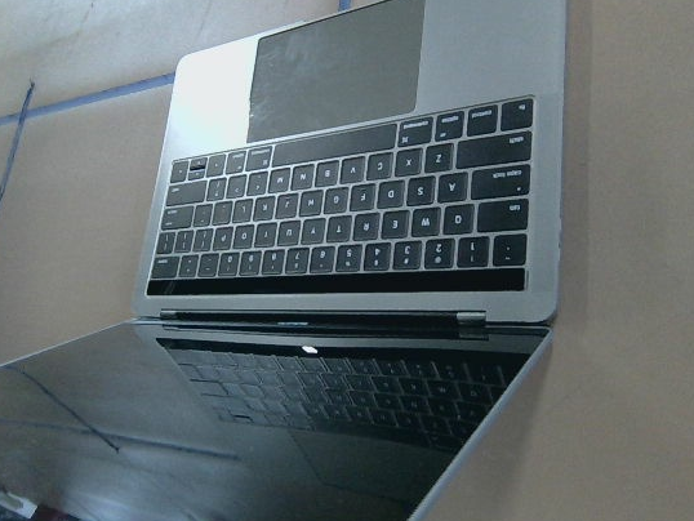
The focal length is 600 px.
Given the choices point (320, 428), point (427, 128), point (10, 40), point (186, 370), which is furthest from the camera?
point (10, 40)

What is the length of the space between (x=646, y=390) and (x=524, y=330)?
0.192 ft

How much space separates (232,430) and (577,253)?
18.3cm

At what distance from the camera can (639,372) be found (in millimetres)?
260

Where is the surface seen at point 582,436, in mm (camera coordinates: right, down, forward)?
(106, 79, 265)

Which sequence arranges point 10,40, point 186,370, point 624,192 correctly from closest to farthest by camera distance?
point 186,370
point 624,192
point 10,40

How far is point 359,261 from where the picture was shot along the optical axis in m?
0.345

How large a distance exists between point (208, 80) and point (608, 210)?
319 millimetres

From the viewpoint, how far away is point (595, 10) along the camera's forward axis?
316mm

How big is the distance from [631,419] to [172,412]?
0.193 metres

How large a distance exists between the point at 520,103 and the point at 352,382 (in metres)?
0.190

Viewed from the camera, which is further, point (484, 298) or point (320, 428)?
point (484, 298)

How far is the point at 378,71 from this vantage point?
0.377 m

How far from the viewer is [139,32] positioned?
549 mm

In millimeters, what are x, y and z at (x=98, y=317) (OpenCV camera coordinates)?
(-194, 45, 470)

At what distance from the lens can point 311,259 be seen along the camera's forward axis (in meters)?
0.365

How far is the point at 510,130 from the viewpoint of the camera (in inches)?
12.45

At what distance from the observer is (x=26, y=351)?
510 millimetres

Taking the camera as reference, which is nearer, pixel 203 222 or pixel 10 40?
pixel 203 222

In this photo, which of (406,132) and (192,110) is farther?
(192,110)

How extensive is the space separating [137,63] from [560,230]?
0.415 metres

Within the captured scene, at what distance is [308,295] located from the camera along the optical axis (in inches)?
14.09

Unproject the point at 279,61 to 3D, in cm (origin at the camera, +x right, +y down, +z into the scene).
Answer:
(-4.8, -14.3, 43.1)
